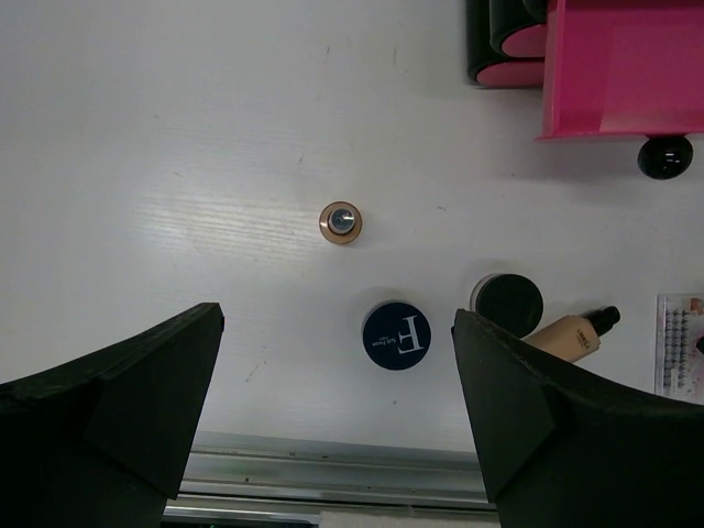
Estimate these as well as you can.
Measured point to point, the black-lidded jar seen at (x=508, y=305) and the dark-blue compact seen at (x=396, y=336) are 10.8 cm apart.
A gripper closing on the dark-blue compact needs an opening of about 6.3 cm.
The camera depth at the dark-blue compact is 39.5 cm.
